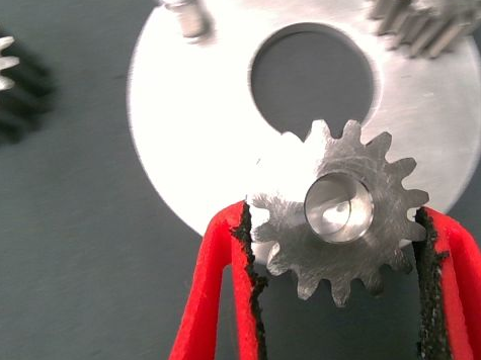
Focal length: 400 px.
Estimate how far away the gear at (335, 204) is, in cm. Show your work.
Real span ≈ 3.6 cm
Opposite edges: (308, 133), (369, 290)
Span in pixels = √((369 - 308)² + (290 - 133)²) = 168 px
Depth = focal length × real span / span in pixels = 400 × 3.6 / 168 = 8.6 cm
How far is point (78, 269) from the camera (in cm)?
13.2
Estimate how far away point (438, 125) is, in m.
0.148
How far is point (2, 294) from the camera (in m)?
0.128
